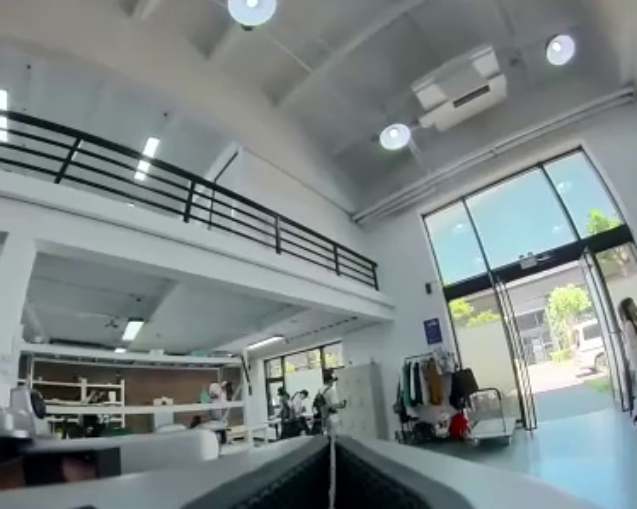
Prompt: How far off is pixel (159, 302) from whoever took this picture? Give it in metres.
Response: Pixel (159, 302) sits about 3.06 metres away.

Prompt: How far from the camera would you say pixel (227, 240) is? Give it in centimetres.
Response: Somewhere near 271 centimetres.

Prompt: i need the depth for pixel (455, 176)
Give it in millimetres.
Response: Approximately 4850 millimetres.

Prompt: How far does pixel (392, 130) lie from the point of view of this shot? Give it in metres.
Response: Roughly 4.13 metres from the viewpoint.

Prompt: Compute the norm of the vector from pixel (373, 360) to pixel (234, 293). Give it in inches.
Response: Just about 123 inches.

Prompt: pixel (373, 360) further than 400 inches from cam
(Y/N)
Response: N

